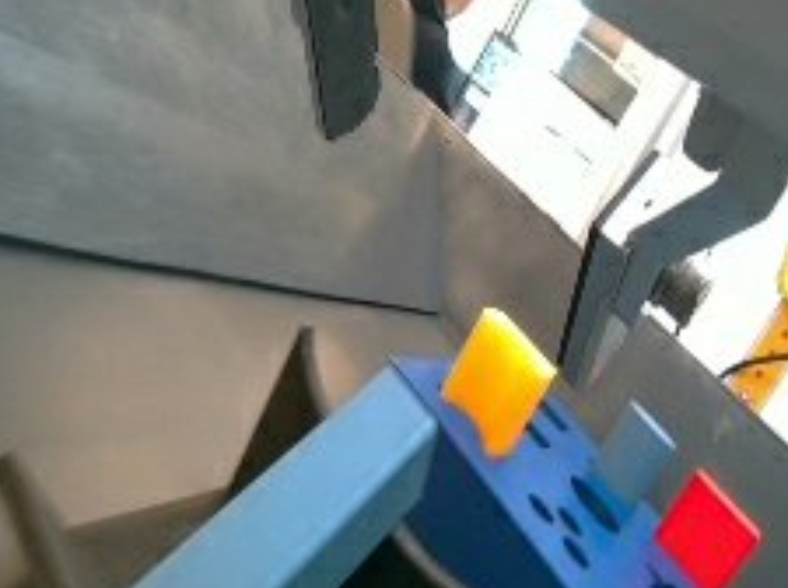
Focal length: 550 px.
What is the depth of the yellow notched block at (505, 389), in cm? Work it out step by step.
Actual size ≈ 5.1 cm
Edge pixels: (457, 360), (532, 405)
Size in the image = √((532 − 457)² + (405 − 360)²) = 87 px
Distance from the camera = focal length × actual size / size in the image = 550 × 5.1 / 87 = 32.2 cm
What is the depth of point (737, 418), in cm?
53.5
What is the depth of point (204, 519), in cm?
22.2
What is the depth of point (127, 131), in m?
0.327
